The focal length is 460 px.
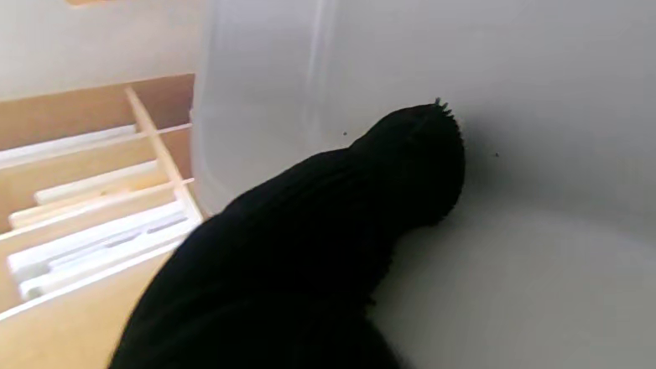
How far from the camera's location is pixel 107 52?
11.09 inches

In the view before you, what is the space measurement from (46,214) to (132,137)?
0.062 metres

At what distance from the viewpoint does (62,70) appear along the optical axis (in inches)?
10.62

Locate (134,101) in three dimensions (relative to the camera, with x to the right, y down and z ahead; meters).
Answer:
(-0.115, -0.050, 0.293)

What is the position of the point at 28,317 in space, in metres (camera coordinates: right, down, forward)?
(-0.164, 0.073, 0.279)

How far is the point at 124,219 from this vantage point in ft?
0.993

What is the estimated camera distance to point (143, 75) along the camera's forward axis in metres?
0.296

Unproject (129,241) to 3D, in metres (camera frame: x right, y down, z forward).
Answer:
(-0.122, 0.035, 0.307)

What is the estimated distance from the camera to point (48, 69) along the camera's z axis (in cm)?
26.5

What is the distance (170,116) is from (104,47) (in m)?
0.054

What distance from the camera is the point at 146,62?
29.5 cm

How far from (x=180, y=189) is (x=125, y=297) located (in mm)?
75

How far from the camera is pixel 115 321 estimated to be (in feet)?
1.016

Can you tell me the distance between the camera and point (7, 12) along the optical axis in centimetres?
25.1

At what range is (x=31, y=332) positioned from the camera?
28.2cm

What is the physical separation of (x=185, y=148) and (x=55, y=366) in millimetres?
148
